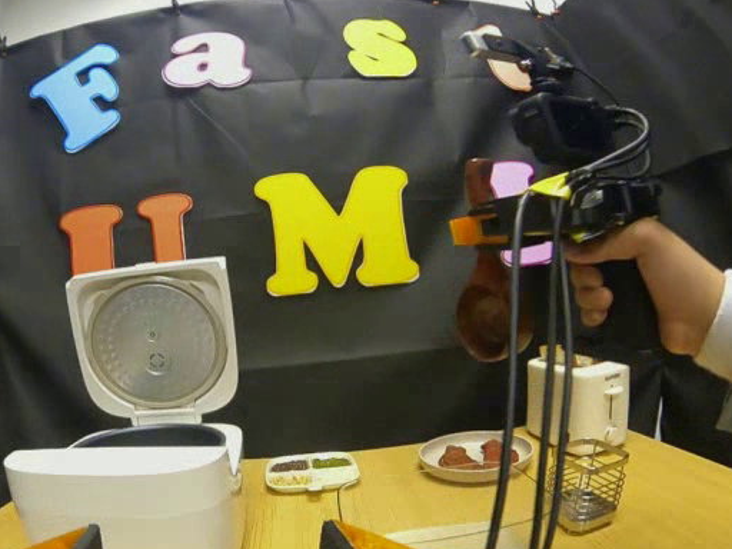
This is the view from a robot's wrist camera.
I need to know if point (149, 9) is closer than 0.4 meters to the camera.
no

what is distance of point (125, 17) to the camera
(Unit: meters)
0.957 meters or so.

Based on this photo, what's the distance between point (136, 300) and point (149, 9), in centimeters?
roughly 105.0 centimeters

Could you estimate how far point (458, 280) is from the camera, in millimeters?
Estimated at 1031 millimeters.

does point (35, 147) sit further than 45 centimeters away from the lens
yes

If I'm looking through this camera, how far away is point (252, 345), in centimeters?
I'd estimate 92.5 centimeters.

